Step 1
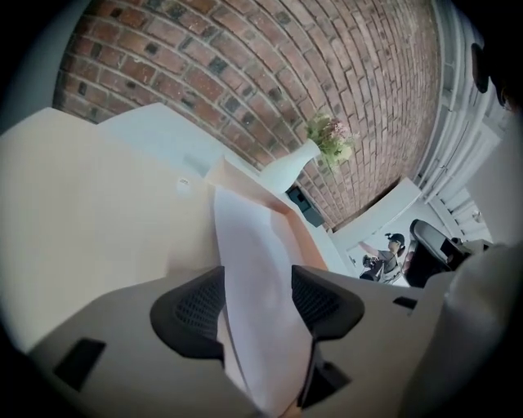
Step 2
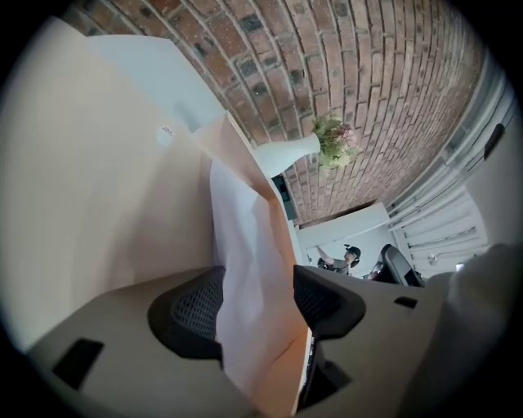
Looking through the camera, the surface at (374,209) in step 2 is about 1289 millimeters away.
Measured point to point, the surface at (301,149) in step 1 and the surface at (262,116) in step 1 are 170 millimeters apart.
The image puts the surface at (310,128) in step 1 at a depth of 321 millimeters.
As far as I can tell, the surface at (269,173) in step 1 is 359 millimeters from the camera.
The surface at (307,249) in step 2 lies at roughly 1642 millimeters from the camera.
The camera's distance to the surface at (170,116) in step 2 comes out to 106 millimeters.
